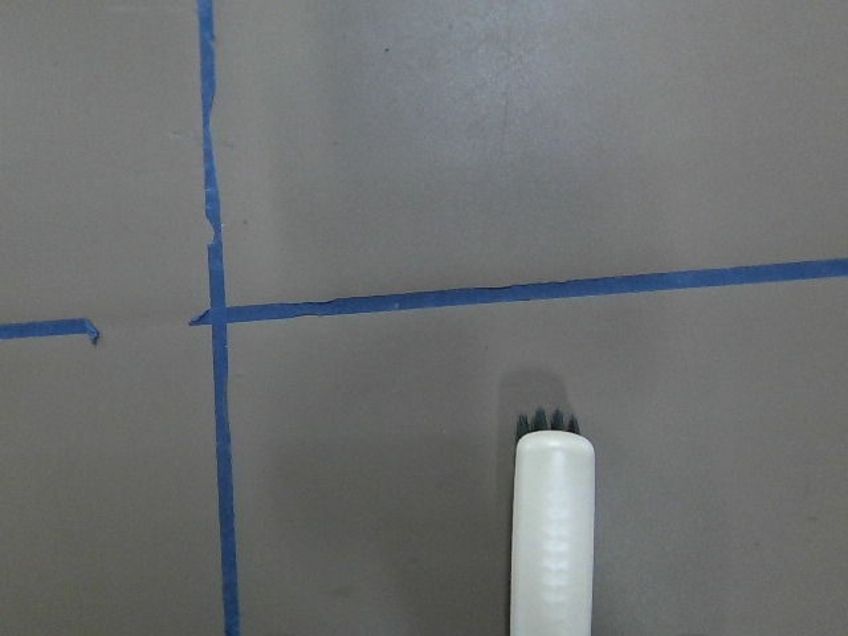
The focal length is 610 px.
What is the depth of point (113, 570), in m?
0.385
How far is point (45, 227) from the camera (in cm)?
39.9
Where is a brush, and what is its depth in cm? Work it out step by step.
Position in the image: (554, 460)
Edge pixels: (512, 521), (592, 524)
Size in the image = √((592 - 512)² + (524 - 521)²) = 80 px
Physical size ≈ 3.9 cm
Distance = focal length · physical size / size in the image = 610 · 3.9 / 80 = 29.7 cm
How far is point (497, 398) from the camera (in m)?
0.363
